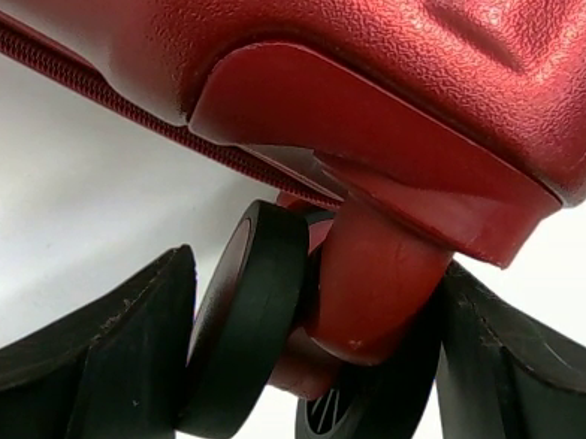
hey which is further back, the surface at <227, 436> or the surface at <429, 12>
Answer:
The surface at <227, 436>
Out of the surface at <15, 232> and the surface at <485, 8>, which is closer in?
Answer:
The surface at <485, 8>
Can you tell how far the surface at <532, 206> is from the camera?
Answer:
Roughly 4.1 inches
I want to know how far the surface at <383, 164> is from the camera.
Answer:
Roughly 3.9 inches
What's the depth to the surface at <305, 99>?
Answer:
Roughly 3.7 inches
